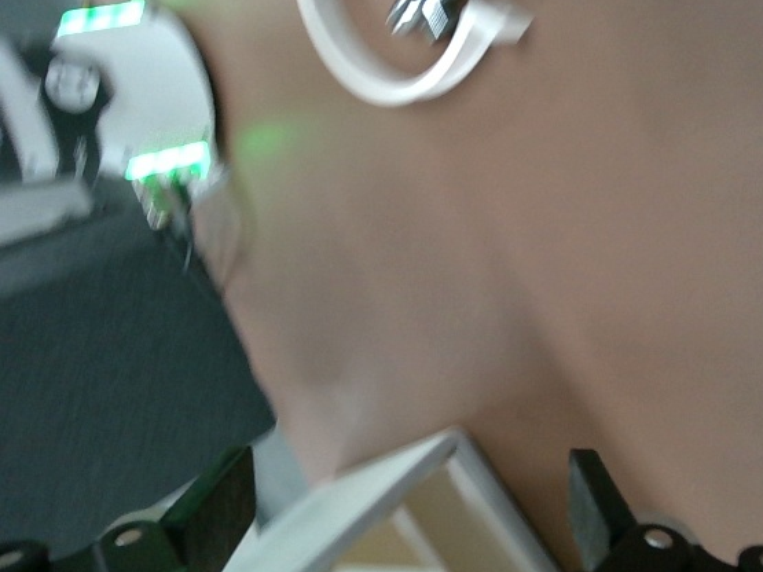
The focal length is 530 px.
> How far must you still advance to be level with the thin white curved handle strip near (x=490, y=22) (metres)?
The thin white curved handle strip near (x=490, y=22) is 0.121 metres ahead.
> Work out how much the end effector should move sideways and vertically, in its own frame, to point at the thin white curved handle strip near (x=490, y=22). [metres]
The sideways and vertical offset from the gripper's axis to the thin white curved handle strip near (x=490, y=22) is 0.033 metres right and 0.181 metres up.
